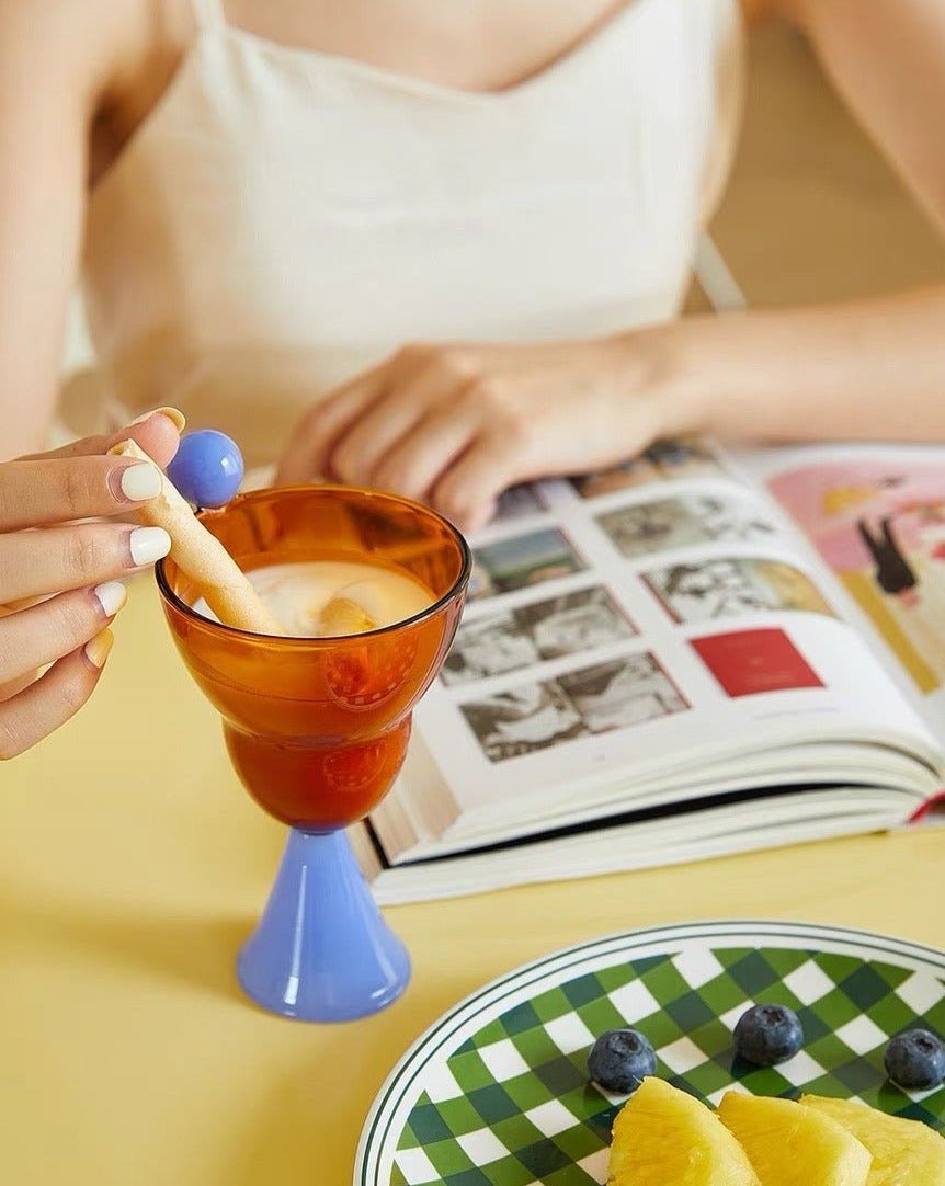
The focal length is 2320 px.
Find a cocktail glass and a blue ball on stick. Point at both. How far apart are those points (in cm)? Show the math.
Cocktail glass: at (323, 728), depth ≈ 64.2 cm
Blue ball on stick: at (206, 467), depth ≈ 65.2 cm
Difference across the image ≈ 8.0 cm
Depth difference = 65.2 − 64.2 = 1.0 cm
Distance = √(difference across the image² + depth difference²) = √(8.0² + 1.0²) = 8.1 cm
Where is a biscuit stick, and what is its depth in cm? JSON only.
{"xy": [202, 556], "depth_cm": 62.7}
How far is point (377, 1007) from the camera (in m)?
0.691
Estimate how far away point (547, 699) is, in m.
0.802
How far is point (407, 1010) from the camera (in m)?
0.694
